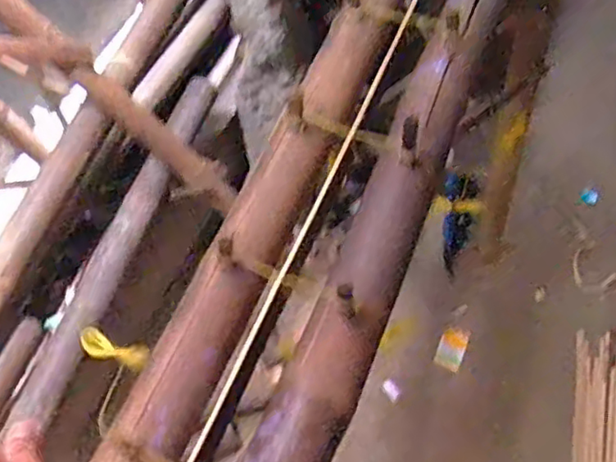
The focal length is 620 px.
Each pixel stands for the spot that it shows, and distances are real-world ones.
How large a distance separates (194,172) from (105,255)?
0.24m

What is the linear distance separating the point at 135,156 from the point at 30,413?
1.645 feet

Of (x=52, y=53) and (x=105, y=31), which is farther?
(x=105, y=31)

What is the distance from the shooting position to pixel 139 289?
1.23 meters

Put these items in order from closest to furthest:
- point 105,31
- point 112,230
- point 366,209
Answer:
point 366,209, point 112,230, point 105,31

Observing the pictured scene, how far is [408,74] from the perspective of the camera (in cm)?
75.2

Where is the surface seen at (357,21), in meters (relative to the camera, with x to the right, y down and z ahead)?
(0.061, -0.257, 0.766)

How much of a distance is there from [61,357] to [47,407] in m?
0.09

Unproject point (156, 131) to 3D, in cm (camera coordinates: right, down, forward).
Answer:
(-29.2, -19.2, 120.4)

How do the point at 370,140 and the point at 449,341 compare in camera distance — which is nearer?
the point at 370,140

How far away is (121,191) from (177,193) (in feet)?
0.36

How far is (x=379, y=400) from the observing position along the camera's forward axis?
149.1cm

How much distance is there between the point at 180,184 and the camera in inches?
49.59

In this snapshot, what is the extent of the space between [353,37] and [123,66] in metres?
0.58

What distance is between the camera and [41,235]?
109.7 cm

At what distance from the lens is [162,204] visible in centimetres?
125.0

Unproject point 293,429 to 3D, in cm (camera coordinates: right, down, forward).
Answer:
(-1.2, 16.9, 53.1)

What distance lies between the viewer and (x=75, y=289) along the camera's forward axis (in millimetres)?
1148

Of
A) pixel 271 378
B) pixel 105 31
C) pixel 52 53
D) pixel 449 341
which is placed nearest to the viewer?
pixel 271 378

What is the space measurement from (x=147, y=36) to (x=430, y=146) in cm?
75.0

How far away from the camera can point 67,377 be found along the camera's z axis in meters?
1.06

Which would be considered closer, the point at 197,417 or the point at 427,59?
the point at 197,417

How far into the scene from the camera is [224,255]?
595mm
